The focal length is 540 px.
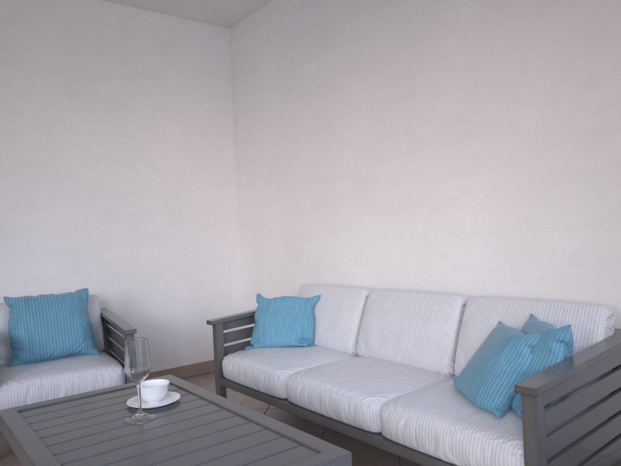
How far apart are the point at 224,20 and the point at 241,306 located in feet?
7.86

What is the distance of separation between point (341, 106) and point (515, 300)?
176 centimetres

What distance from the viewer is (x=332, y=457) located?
1496mm

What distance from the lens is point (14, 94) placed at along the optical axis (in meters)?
3.61

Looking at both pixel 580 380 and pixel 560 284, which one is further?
pixel 560 284

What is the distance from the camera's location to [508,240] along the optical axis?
8.57 ft

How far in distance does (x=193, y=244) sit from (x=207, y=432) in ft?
9.00

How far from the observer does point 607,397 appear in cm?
198

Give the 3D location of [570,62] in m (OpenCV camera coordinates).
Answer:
(1.13, -0.74, 2.35)

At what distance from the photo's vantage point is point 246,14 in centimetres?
437

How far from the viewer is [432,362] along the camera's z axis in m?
2.61

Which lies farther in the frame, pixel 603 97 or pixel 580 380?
pixel 603 97

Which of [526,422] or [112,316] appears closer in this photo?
[526,422]

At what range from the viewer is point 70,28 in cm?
384

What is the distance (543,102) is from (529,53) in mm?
247

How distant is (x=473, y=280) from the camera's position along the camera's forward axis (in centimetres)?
278

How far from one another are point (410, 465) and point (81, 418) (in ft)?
4.81

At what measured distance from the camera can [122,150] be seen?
4.03m

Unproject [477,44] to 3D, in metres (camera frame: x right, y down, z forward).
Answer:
(0.84, -0.95, 2.71)

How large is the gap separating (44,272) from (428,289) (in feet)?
8.43

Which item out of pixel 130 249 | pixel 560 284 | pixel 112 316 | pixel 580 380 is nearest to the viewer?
pixel 580 380

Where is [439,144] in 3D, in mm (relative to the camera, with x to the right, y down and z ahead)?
(702, -478, 2916)

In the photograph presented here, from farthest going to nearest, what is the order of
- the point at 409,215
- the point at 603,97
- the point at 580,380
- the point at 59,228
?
the point at 59,228 > the point at 409,215 > the point at 603,97 > the point at 580,380
